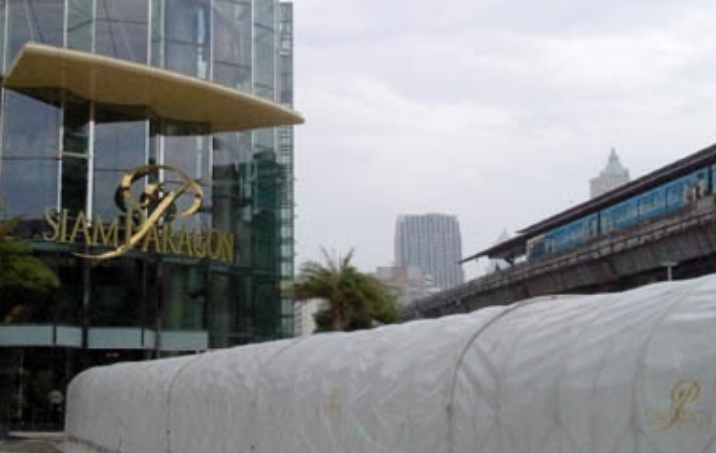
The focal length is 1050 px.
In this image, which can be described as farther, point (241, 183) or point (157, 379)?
point (241, 183)

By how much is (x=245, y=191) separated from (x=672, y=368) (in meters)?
44.0

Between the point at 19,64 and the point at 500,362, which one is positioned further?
the point at 19,64

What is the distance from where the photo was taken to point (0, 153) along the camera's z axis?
150 ft

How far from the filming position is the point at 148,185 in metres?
47.8

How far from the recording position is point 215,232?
163ft

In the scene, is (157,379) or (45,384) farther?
(45,384)

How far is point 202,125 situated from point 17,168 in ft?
29.4

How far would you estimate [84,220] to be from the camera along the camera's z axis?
46.2 metres

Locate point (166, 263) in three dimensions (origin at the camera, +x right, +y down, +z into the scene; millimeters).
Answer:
(-8721, 1692, 48426)

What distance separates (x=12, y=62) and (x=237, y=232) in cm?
1286

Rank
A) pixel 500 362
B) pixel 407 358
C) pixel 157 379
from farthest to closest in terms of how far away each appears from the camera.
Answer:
pixel 157 379 > pixel 407 358 > pixel 500 362

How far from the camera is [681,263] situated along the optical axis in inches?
1771

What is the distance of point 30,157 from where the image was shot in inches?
1812

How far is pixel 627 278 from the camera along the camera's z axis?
50.8 meters

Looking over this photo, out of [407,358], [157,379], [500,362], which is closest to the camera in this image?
[500,362]

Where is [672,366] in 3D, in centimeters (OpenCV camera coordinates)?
(264, 118, 873)

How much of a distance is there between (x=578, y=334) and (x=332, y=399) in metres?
5.83

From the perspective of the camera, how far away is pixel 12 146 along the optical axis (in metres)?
46.0

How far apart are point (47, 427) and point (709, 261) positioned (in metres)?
29.6

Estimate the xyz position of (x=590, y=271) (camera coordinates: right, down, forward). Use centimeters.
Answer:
(1161, 224, 5201)

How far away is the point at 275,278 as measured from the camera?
53.3 meters

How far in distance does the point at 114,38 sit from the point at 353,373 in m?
35.9
